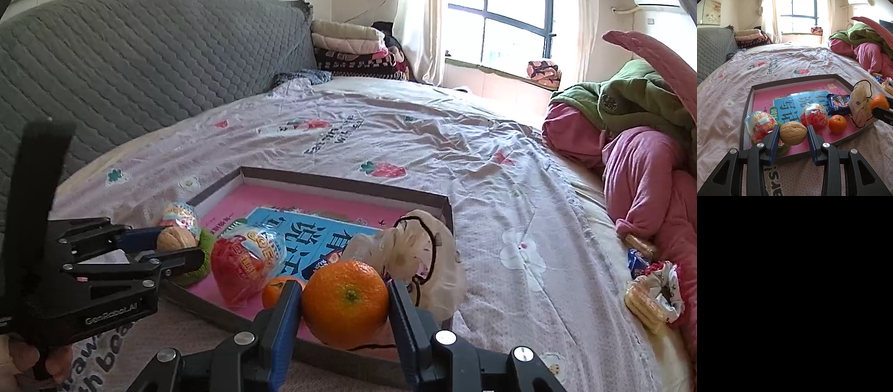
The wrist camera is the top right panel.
distance camera to the walnut located at (793, 133):
0.099 metres
the dark snack packet located at (839, 104) or the pale bag located at (861, 107) nearer camera:
The pale bag
the surface at (750, 83) camera range:
0.334 metres
far object the surface at (830, 138) vs the pink printed sheet located at (720, 105):
The pink printed sheet located at (720, 105)
farthest of the surface at (797, 37) and the grey tray located at (772, 83):
The surface at (797, 37)
